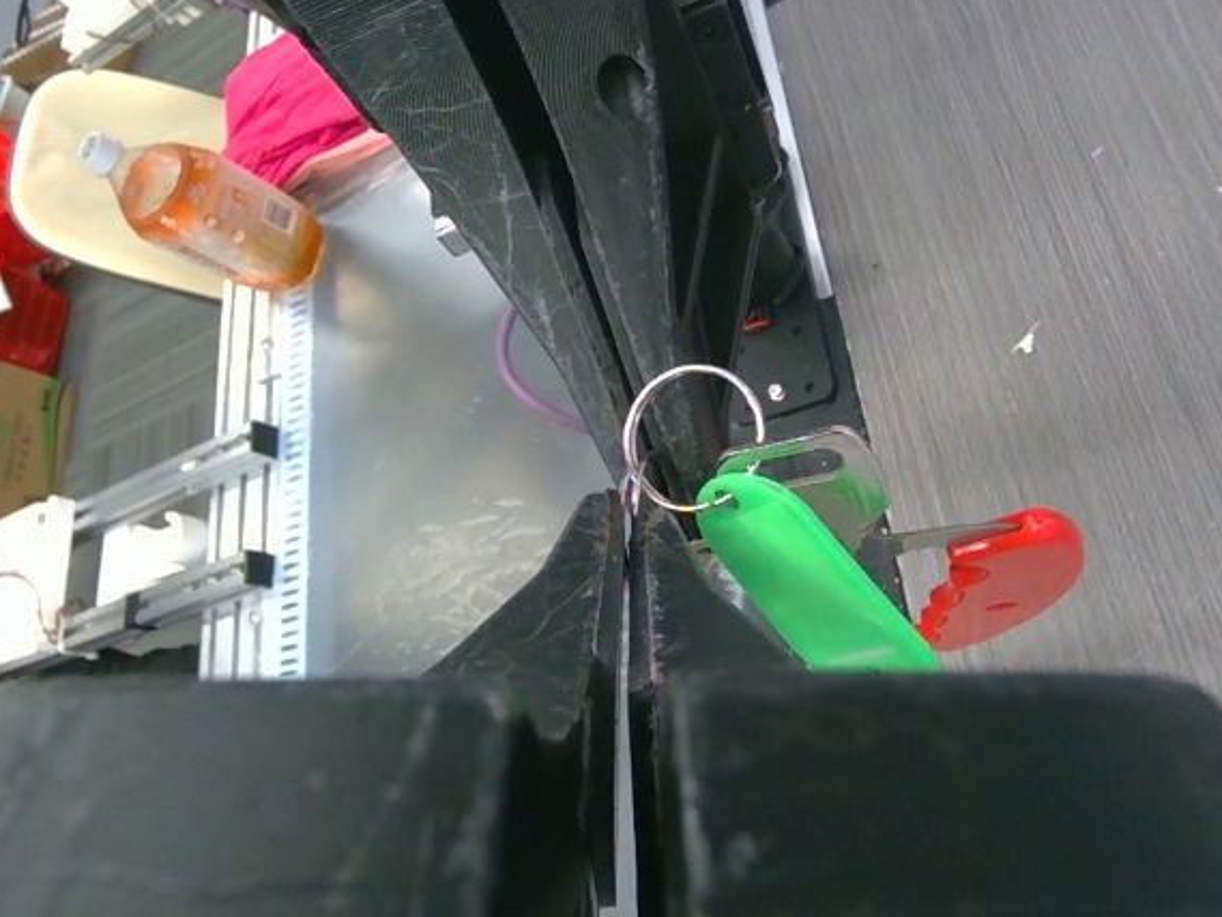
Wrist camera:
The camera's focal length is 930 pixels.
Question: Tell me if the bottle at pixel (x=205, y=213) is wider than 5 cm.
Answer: yes

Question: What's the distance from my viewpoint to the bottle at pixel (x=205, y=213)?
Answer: 75.2 cm

